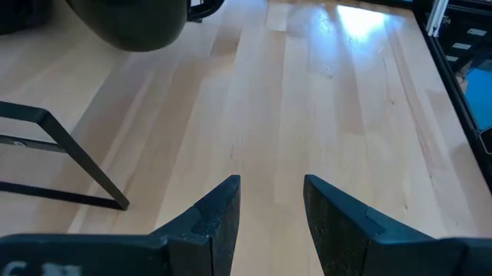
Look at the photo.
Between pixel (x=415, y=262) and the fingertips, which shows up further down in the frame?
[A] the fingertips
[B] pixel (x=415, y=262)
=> B
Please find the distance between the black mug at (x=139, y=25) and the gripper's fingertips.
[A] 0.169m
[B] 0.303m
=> A
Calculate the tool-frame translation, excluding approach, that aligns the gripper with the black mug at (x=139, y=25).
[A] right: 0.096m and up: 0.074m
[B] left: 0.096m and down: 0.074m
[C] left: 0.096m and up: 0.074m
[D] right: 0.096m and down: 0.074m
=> C
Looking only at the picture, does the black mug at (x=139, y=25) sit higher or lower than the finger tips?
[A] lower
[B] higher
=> B
